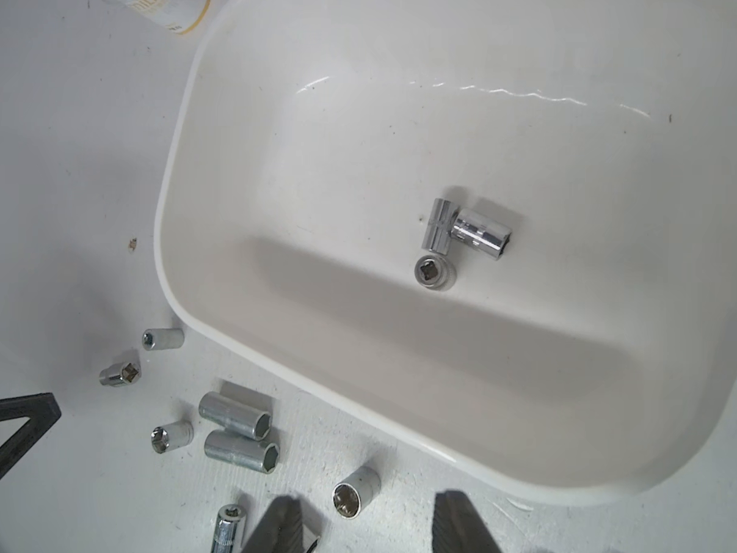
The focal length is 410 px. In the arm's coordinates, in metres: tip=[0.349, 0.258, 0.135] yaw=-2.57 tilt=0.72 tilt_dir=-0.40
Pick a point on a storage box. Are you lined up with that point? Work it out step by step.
Storage box: at (550, 146)
Where the gripper would land if lowered vertically: (414, 442)
Offset right in the picture ~ 0.049 m
Offset up in the picture ~ 0.116 m
Picture right, in the arm's axes = (cos(yaw), sin(yaw)) = (cos(-2.57), sin(-2.57)) = (-0.841, -0.541)
Picture up, in the arm's axes = (-sin(yaw), cos(yaw)) = (0.541, -0.841)
Move = offset right * picture right + offset up * picture up = 0.049 * (-0.841, -0.541) + 0.116 * (0.541, -0.841) = (0.022, -0.124) m
Goal = tip + move = (0.349, 0.258) + (0.022, -0.124) = (0.371, 0.134) m
Distance to move = sqrt(0.022**2 + (-0.124)**2) = 0.126 m
Lined up (within 0.02 m)? 0.126 >= 0.02, so no
